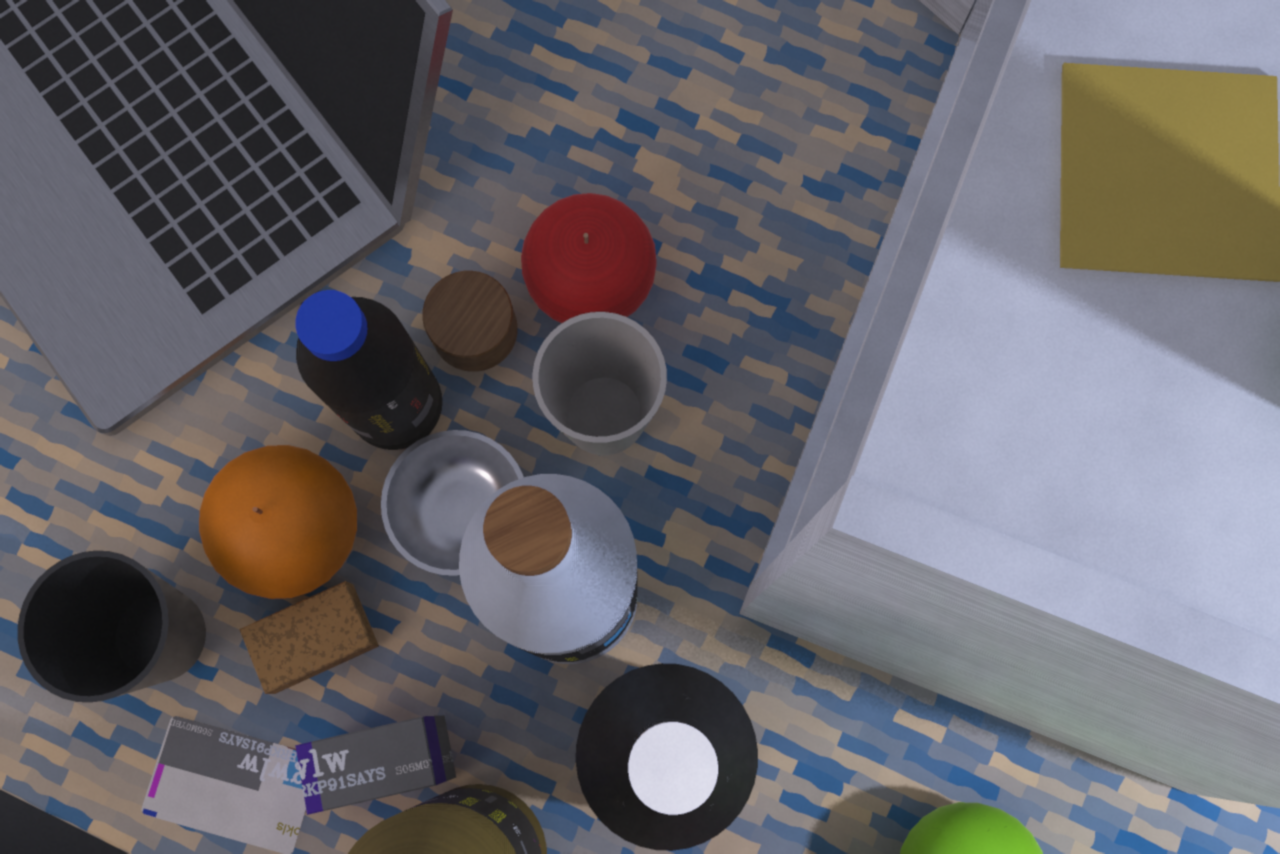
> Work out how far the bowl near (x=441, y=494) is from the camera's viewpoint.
0.785 meters
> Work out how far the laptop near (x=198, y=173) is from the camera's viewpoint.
0.812 meters
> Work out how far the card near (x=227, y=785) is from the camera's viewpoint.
0.757 meters
